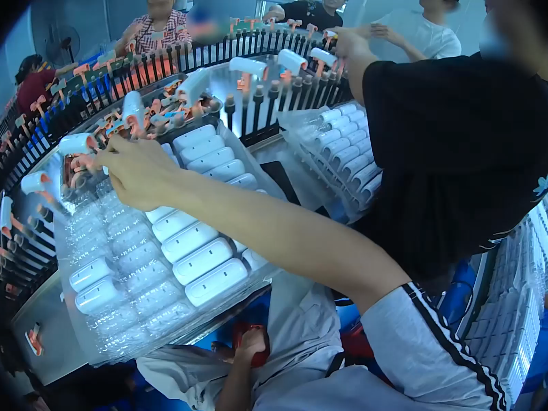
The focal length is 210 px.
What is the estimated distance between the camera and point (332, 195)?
0.51m

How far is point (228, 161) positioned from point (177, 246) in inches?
5.72

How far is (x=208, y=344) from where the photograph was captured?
3.321 ft

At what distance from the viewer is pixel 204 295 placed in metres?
0.21

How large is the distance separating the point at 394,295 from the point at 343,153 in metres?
0.34

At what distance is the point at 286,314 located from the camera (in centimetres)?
53.2

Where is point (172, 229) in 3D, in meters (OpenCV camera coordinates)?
(-0.127, 0.029, 0.240)

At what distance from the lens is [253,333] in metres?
0.55

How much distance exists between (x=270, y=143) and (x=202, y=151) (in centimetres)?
28.0

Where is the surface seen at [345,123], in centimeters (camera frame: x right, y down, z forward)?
(19.5, -22.6, 52.3)

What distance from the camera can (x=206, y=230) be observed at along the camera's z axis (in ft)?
0.81

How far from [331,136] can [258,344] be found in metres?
0.59

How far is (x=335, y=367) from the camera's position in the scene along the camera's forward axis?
39.3 cm

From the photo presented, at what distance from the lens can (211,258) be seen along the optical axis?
230mm

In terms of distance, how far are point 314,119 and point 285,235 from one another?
0.40m

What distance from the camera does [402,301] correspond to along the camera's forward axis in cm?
16.3

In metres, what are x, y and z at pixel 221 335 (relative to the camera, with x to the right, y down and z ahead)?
(-0.319, 0.773, 1.056)
